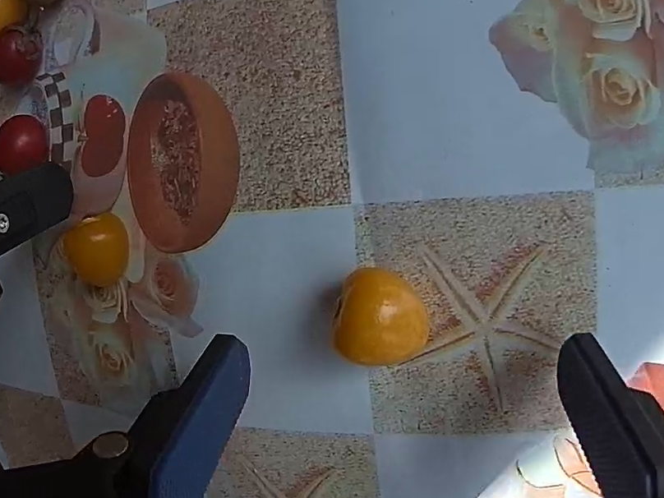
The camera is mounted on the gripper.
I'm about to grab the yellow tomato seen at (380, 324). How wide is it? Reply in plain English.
I'd estimate 0.022 m.
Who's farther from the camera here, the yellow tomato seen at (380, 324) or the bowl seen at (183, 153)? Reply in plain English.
I think the bowl.
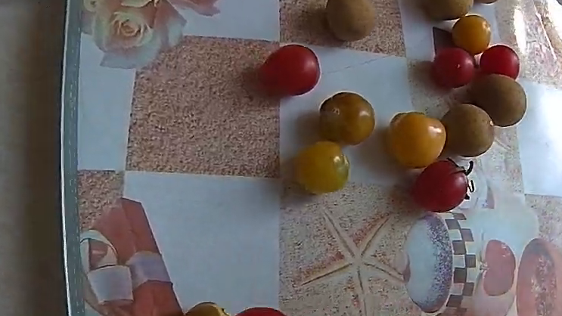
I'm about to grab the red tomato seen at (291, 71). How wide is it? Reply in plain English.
I'd estimate 0.025 m.
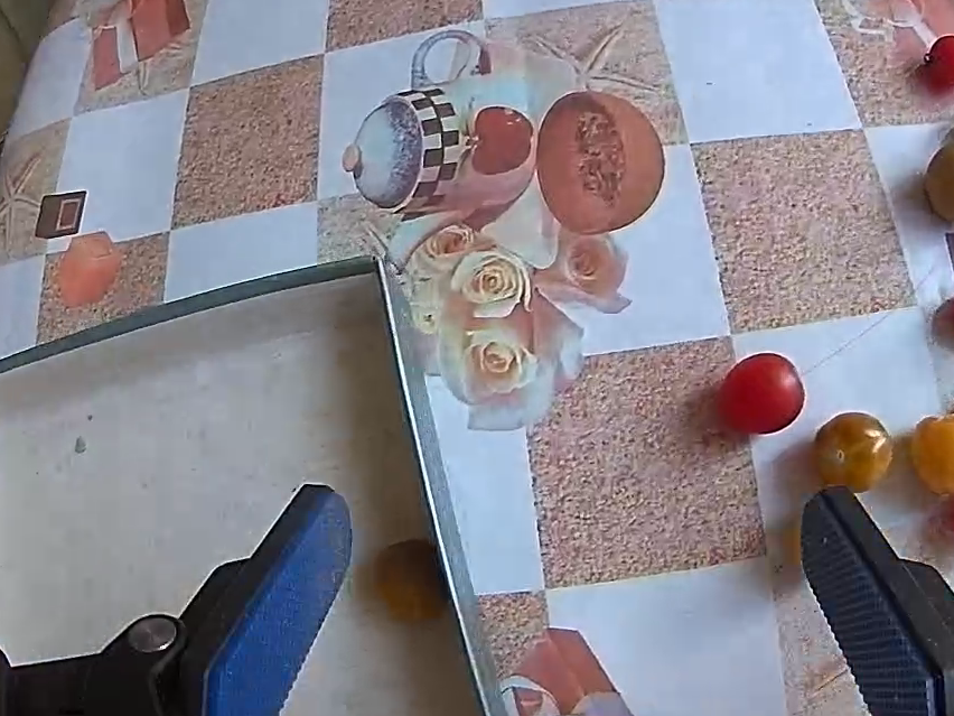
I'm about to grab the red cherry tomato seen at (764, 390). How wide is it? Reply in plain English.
I'd estimate 0.024 m.
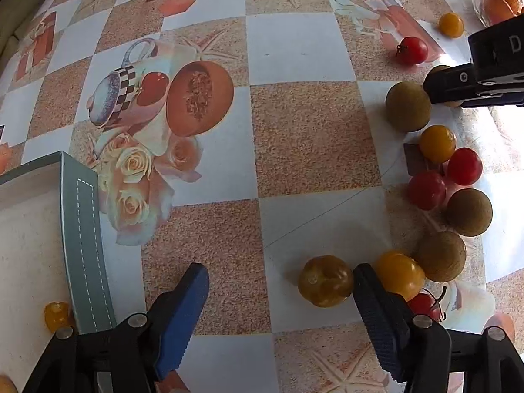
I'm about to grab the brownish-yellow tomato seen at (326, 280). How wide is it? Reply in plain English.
I'd estimate 0.023 m.
